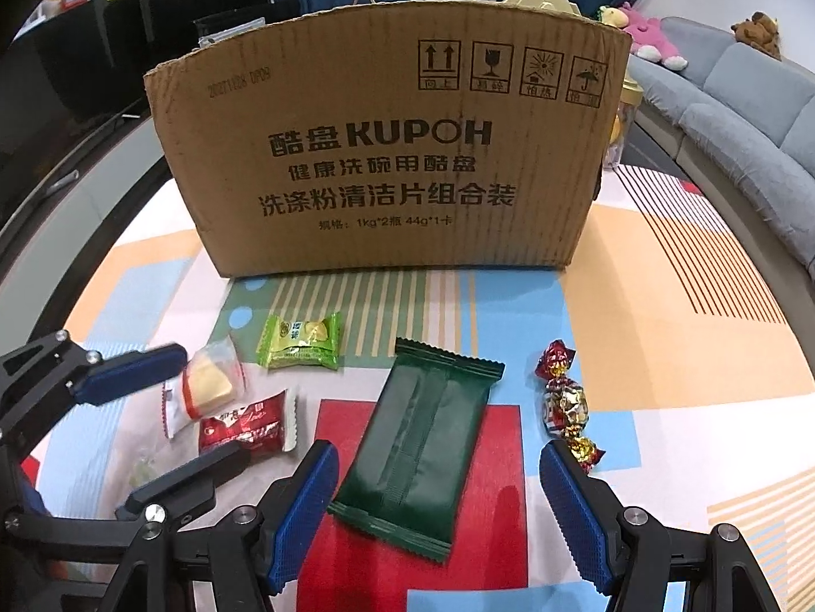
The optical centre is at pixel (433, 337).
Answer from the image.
Output the position of the foil-wrapped candy relative to the camera: x, y, z in centimetres, axes x forward, y left, z up. (14.5, -5.5, -2.4)
Determine the 3D coordinates of the yellow snack in the camera frame, defined as x forward, y left, z up, and express them in centimetres. (15.7, 12.3, -2.0)
